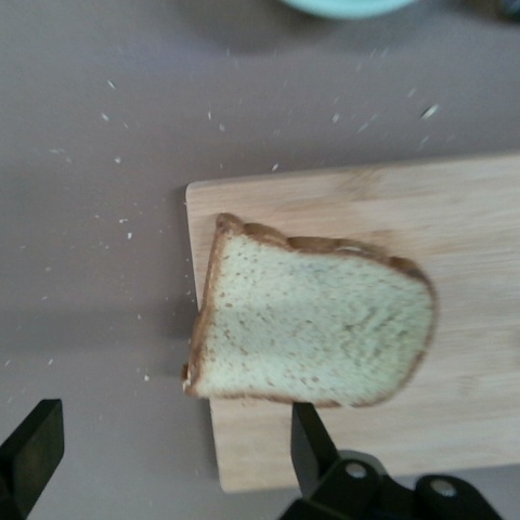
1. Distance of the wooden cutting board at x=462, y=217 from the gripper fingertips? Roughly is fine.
0.20 m
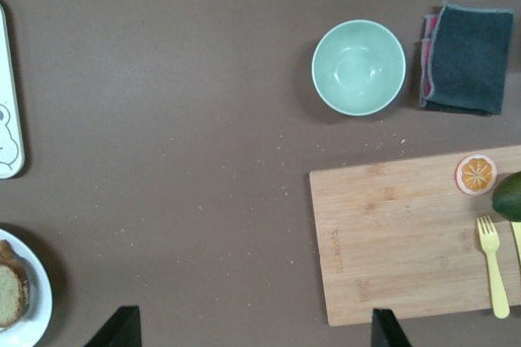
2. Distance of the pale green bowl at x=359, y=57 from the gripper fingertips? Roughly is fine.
0.44 m
